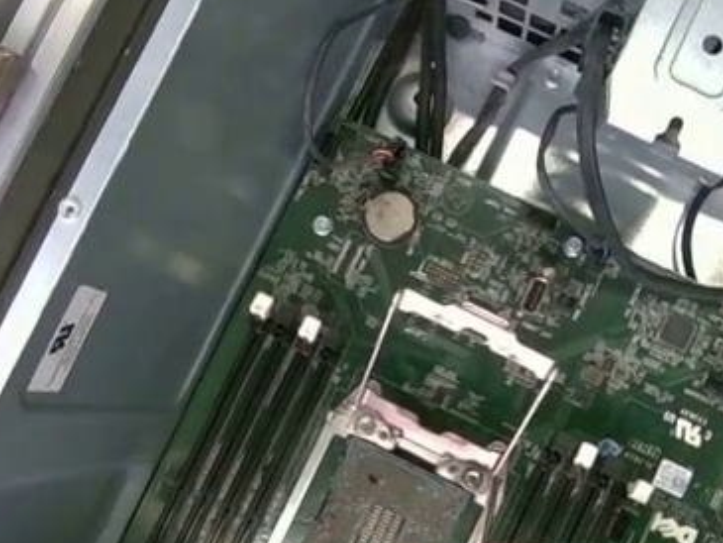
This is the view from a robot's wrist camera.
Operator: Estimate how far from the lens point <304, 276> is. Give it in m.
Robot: It's 0.320 metres away.
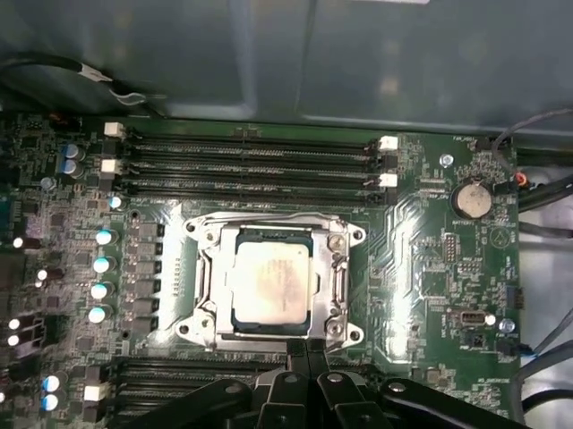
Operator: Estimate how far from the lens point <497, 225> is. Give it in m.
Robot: It's 0.206 metres away.
